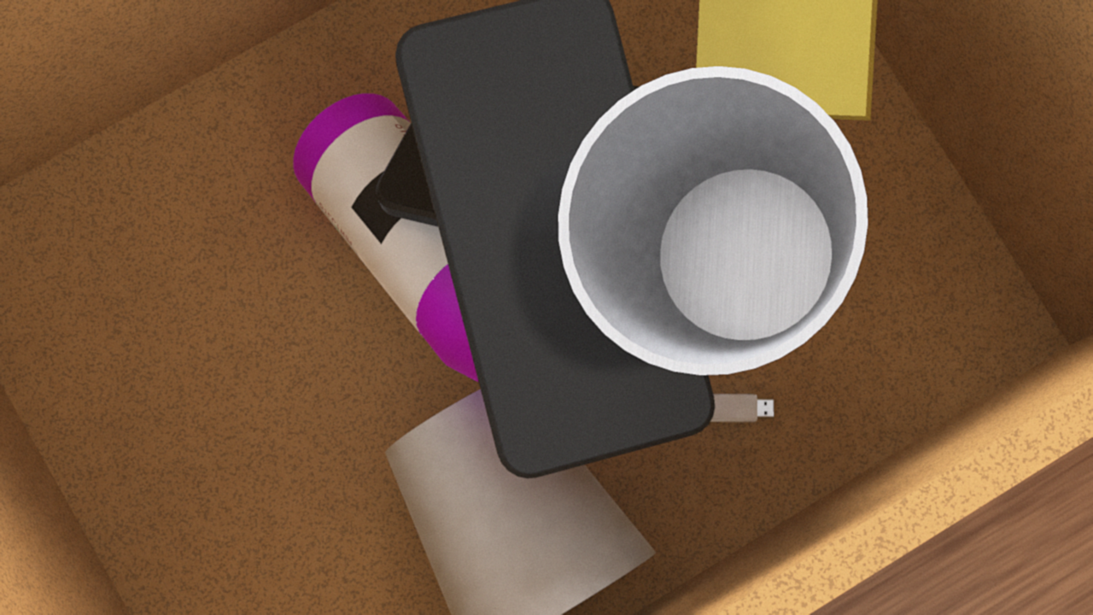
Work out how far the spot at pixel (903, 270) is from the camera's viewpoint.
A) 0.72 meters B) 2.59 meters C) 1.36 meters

A) 0.72 meters

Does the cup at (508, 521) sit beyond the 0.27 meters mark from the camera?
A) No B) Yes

B) Yes

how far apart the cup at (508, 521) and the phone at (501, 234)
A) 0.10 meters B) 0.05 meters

A) 0.10 meters

